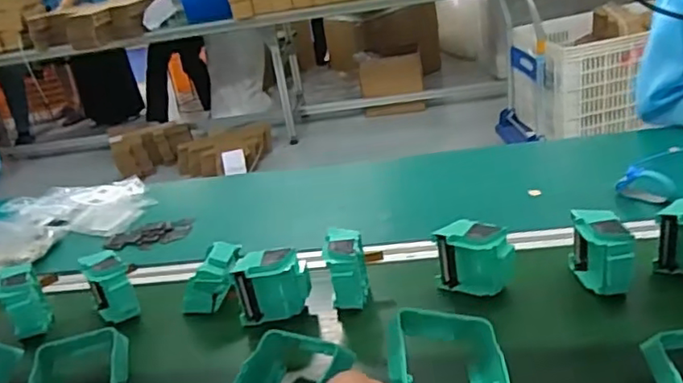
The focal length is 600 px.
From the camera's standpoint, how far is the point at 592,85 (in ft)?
8.23

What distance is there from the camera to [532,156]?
148.8cm

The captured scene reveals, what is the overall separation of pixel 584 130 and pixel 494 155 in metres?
1.20

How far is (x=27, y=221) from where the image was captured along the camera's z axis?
97.3 centimetres

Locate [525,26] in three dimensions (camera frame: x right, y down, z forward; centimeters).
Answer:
(79.7, -71.7, 261.0)

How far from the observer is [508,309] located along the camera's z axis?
0.67 m

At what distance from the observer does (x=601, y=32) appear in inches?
101.30

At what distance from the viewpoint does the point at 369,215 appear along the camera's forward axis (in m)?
1.80

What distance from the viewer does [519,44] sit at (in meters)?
2.69

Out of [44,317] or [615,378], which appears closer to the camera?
[615,378]

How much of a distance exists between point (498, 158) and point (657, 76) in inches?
23.37

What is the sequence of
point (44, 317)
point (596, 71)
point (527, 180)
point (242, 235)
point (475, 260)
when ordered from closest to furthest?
point (475, 260), point (44, 317), point (527, 180), point (242, 235), point (596, 71)

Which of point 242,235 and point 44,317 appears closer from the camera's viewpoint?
point 44,317

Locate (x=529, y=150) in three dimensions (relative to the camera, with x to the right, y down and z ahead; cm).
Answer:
(46.9, -10.3, 150.3)

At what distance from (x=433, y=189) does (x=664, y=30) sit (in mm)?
822

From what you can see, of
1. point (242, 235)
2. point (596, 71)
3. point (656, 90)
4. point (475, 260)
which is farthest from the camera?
point (596, 71)

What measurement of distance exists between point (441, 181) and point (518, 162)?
0.24 metres

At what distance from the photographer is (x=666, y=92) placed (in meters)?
1.01

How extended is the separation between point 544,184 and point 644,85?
17.76 inches

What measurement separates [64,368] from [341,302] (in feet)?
1.03

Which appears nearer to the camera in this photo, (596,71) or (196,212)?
(196,212)

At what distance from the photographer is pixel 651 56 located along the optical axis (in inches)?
40.64

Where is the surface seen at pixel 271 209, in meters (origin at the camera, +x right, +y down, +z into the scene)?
(-0.217, 0.056, 1.875)
